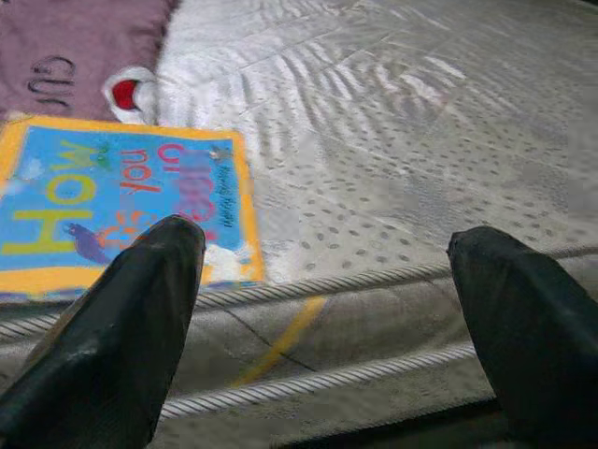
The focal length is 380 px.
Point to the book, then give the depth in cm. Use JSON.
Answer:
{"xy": [111, 201], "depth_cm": 27.9}

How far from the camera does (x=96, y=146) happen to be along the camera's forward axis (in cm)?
31.0

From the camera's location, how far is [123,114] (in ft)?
1.251

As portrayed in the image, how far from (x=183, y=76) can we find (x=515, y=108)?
46.3cm

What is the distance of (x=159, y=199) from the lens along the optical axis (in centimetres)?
29.1

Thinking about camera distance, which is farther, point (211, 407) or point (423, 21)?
point (423, 21)

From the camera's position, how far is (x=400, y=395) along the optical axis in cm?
34.0

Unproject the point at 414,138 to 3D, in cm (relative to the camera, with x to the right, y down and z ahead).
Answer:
(13.3, -9.5, 44.1)

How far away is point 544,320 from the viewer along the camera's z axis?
6.5cm

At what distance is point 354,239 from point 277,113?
0.225m

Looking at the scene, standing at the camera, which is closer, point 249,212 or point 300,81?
point 249,212

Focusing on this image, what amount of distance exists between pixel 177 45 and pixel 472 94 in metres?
0.465

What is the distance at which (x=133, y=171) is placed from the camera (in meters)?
0.303

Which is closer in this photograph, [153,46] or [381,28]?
[153,46]

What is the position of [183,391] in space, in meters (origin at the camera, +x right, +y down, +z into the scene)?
(-0.077, 0.113, 0.254)

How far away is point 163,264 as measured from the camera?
7.3 centimetres

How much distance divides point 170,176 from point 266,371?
169 mm

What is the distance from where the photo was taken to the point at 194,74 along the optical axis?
1.755 ft
